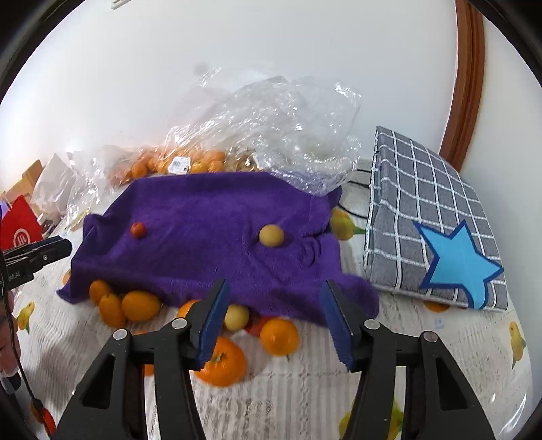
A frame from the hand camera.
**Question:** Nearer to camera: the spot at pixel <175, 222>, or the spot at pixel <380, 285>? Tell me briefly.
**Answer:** It's the spot at pixel <380, 285>.

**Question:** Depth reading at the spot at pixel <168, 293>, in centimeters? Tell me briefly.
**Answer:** I'd say 16.8cm.

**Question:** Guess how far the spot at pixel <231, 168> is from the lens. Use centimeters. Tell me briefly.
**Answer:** About 35.8cm.

